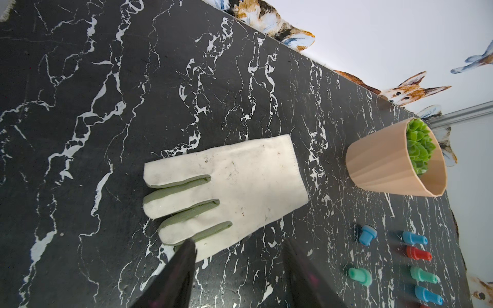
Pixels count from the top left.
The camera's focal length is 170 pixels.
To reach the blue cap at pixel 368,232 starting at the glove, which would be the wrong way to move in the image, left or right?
left

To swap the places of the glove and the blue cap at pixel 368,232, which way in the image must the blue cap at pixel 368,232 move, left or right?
left

